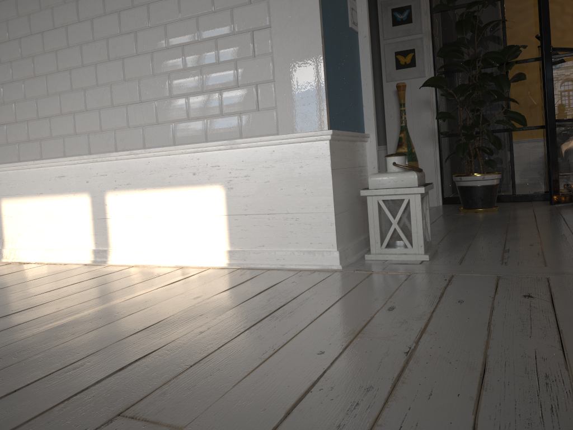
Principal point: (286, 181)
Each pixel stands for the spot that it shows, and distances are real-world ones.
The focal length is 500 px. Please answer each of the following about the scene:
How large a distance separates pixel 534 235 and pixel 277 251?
1376 millimetres

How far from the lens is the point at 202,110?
2.36m

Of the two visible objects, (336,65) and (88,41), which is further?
(88,41)

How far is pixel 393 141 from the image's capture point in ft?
15.2

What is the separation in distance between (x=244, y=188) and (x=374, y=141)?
2.50 feet

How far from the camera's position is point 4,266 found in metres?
2.88

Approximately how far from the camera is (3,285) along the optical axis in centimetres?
231

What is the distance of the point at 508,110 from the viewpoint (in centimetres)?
407

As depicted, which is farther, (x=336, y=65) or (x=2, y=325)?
(x=336, y=65)

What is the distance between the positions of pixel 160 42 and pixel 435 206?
9.86 feet

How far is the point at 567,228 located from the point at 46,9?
316 centimetres

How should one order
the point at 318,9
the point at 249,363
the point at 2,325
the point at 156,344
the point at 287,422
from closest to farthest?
the point at 287,422
the point at 249,363
the point at 156,344
the point at 2,325
the point at 318,9

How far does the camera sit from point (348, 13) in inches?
97.4

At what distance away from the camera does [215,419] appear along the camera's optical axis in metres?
0.91

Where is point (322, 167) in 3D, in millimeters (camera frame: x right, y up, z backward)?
(156, 58, -2142)

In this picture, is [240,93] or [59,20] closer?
[240,93]

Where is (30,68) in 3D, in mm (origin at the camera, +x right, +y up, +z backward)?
(-1472, 650, -2847)

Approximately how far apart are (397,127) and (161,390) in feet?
12.8

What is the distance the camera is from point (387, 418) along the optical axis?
87cm

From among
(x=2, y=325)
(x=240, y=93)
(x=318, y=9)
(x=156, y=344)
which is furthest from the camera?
(x=240, y=93)

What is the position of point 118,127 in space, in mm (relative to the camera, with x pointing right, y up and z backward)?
(-881, 279, -2594)

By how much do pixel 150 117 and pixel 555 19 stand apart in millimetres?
3231

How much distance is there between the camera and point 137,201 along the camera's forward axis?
2.60 m
